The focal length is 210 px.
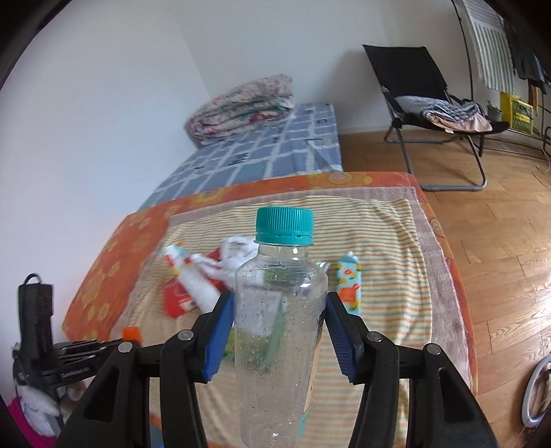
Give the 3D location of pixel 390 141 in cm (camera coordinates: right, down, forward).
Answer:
(80.5, -70.1, 123.7)

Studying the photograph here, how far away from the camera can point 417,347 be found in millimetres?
202

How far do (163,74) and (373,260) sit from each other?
166.5 cm

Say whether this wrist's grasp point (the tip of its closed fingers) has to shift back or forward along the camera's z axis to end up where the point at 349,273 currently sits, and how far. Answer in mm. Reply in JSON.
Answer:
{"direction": "forward", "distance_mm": 176}

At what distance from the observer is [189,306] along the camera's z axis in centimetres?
33.6

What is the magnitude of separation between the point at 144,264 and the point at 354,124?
1.754 metres

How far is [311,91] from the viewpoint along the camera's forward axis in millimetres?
1379

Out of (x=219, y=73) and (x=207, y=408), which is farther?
(x=219, y=73)

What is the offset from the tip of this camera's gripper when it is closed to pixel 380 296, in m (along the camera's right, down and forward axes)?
(0.146, 0.046, 0.142)

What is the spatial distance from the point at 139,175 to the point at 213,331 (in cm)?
121.0

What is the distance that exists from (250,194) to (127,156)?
84.5cm

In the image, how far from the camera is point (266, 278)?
9.8 cm

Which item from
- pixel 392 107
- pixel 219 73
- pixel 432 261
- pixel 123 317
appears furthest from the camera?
pixel 219 73

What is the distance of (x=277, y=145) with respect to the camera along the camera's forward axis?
88.7 cm

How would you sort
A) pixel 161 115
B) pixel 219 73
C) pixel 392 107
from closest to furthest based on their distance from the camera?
1. pixel 392 107
2. pixel 161 115
3. pixel 219 73

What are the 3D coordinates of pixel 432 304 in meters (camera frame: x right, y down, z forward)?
(0.224, 0.095, 0.237)

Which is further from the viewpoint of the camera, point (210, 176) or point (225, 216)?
point (210, 176)

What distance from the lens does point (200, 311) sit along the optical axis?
1.106 feet

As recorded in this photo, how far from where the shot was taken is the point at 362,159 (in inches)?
47.55

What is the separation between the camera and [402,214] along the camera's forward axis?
1.187 ft

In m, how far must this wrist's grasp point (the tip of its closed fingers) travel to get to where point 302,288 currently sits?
0.038

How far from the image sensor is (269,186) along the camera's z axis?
0.581m

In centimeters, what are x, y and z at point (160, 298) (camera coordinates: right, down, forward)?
(-24.2, 12.1, 38.1)

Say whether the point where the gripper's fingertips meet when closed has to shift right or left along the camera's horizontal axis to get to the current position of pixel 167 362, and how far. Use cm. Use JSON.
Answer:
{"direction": "left", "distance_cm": 3.9}

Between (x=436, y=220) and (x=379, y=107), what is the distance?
1.504 m

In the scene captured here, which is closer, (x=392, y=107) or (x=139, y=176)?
(x=392, y=107)

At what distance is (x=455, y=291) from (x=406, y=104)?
0.898m
